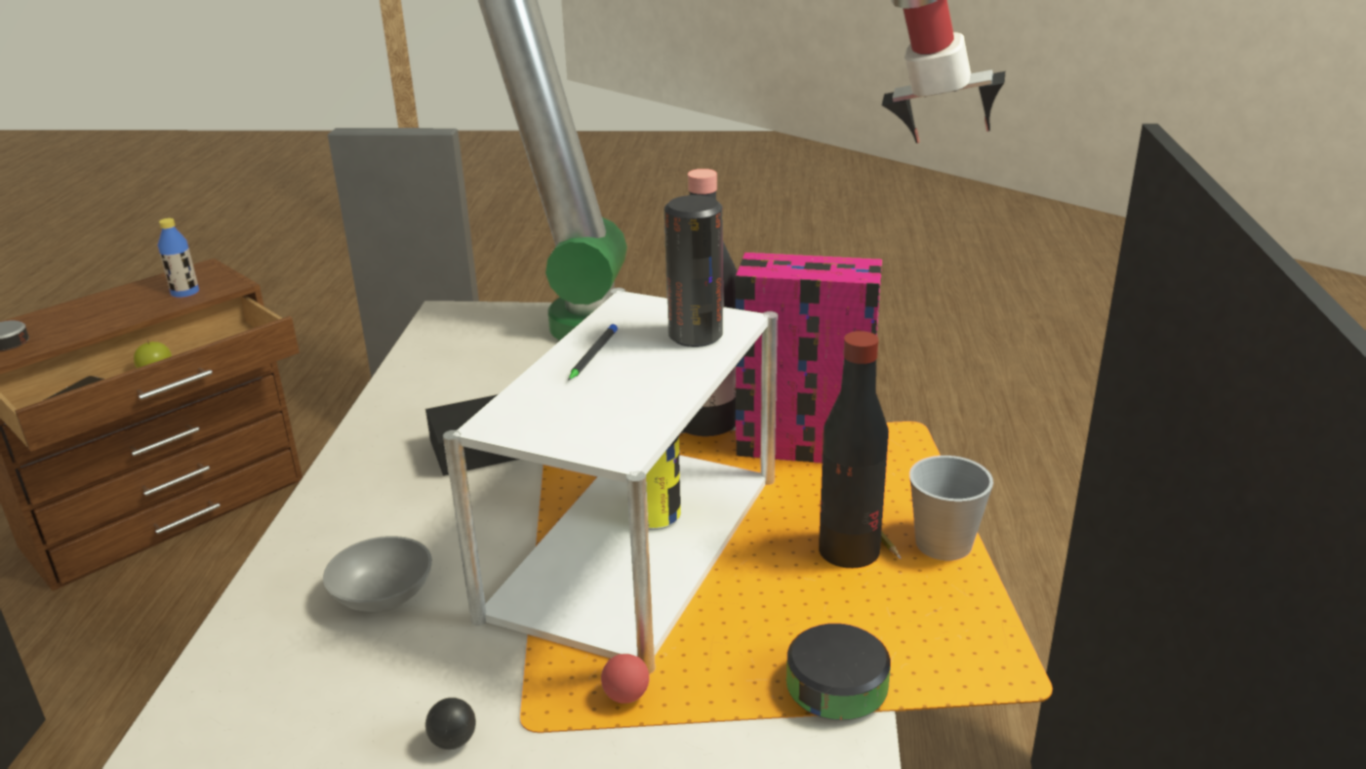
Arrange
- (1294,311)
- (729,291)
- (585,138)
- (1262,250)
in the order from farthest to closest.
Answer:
(585,138) → (729,291) → (1262,250) → (1294,311)

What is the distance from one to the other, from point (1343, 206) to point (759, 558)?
3526 millimetres

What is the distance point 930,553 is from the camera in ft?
3.56

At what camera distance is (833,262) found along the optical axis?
117.3 centimetres

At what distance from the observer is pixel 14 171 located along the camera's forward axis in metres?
5.21

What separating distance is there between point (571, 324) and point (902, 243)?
2875 mm

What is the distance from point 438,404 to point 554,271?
23.4 centimetres

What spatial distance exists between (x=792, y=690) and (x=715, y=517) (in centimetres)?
25.5

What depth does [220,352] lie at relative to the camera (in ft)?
7.83

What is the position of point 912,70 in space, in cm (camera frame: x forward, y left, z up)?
(128.3, -26.3, 35.9)

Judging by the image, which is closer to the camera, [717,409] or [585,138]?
[717,409]

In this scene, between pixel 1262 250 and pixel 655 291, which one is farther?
pixel 655 291

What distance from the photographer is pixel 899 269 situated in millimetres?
3952

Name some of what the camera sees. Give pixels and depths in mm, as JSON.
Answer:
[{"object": "box", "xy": [803, 344], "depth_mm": 1171}, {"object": "pen", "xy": [592, 351], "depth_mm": 1037}]

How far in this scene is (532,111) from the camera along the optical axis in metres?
1.38

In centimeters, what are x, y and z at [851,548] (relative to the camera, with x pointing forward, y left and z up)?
(106.4, -16.0, -15.6)

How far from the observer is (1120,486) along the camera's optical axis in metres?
1.51

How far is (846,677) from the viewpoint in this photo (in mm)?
898
